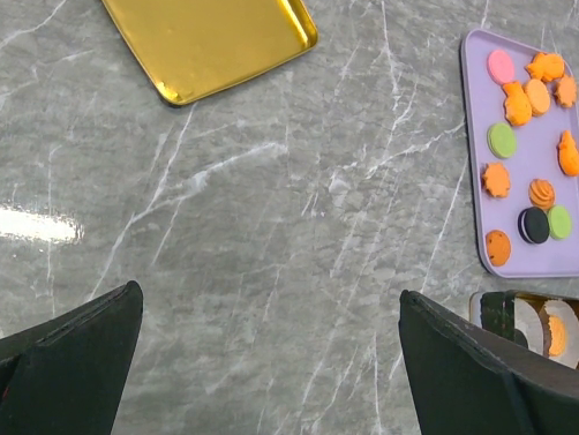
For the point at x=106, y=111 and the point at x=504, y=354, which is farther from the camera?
Checking the point at x=106, y=111 against the point at x=504, y=354, the farther from the camera turns out to be the point at x=106, y=111.
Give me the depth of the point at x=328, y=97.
The camera sees the point at x=328, y=97 at a depth of 457 mm.
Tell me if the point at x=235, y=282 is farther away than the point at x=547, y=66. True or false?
false
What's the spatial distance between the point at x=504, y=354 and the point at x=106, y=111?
The point at x=504, y=354 and the point at x=106, y=111 are 342 mm apart.
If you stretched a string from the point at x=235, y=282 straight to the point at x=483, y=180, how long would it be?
The point at x=483, y=180 lies at a distance from the point at x=235, y=282 of about 327 mm.
